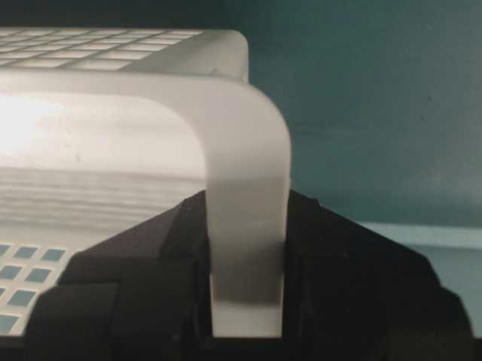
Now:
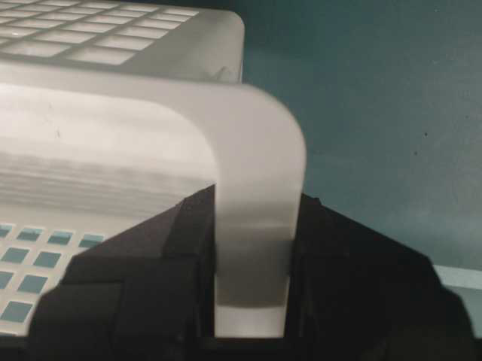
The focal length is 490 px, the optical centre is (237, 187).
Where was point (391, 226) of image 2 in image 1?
[406, 194]
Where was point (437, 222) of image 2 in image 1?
[451, 187]
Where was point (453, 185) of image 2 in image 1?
[460, 148]
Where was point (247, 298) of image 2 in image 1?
moved
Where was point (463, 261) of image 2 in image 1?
out of view
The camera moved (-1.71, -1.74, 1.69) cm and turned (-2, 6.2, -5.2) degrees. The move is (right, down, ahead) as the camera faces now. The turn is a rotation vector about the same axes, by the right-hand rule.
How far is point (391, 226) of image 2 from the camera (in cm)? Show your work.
Same point in image 1: (406, 194)
Lens distortion: small
With the camera's turn undone = (406, 194) rotated by (2, -6.2, 5.2) degrees = (348, 189)
Parallax in x = 348 - 391 = -43 px
Pixels from centre = 348 - 237 = 111 px
Depth = (focal length * move right - pixels from centre * move ahead) / parallax = (490 * (-1.71) - 111 * 1.69) / (-43) = (-837.9 - 187.59) / (-43) = -1025.49 / (-43) = 23.8 cm
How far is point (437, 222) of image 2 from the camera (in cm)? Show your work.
Same point in image 1: (451, 187)
Lens distortion: small
With the camera's turn undone = (451, 187) rotated by (2, -6.2, 5.2) degrees = (390, 187)
Parallax in x = 390 - 437 = -47 px
Pixels from centre = 390 - 237 = 153 px
Depth = (focal length * move right - pixels from centre * move ahead) / parallax = (490 * (-1.71) - 153 * 1.69) / (-47) = (-837.9 - 258.57) / (-47) = -1096.47 / (-47) = 23.3 cm
